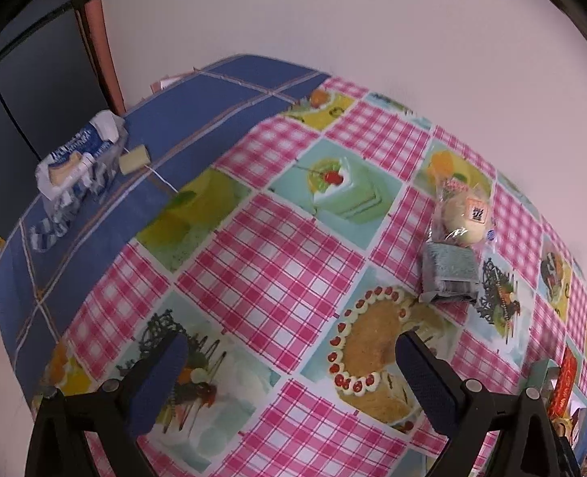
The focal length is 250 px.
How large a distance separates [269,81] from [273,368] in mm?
436

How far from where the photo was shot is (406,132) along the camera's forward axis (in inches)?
12.56

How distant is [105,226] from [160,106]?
0.794 feet

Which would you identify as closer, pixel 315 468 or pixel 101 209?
pixel 315 468

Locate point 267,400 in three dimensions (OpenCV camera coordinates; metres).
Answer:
(-0.019, 0.122, 0.159)

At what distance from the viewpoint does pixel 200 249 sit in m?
0.21

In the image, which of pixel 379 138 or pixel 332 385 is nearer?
pixel 332 385

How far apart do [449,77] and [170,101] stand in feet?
1.50

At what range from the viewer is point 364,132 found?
0.32 metres

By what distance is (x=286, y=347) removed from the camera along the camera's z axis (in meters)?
0.18

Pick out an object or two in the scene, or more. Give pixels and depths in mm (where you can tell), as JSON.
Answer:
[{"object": "blue-and-white tissue pack", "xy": [77, 167]}, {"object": "bun", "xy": [463, 217], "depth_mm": 212}, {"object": "packet", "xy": [451, 274], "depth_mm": 193}]

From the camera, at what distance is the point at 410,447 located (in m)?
0.14

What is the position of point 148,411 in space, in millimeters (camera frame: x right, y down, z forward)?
(-49, 56, 57)

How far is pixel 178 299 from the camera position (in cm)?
19.0

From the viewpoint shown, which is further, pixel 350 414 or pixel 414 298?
pixel 414 298

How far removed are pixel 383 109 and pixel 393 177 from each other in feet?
0.49

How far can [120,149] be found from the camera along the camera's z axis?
267 mm

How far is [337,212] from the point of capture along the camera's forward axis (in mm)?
246
